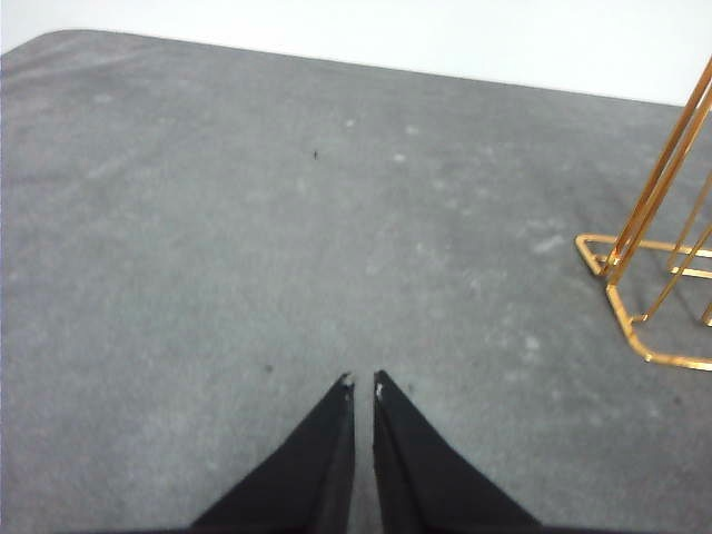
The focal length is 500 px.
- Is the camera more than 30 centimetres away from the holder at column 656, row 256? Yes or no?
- yes
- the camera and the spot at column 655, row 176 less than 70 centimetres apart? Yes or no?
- yes
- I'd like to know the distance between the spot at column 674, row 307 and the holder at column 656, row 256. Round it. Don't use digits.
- six centimetres
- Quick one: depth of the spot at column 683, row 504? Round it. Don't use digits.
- twenty-three centimetres
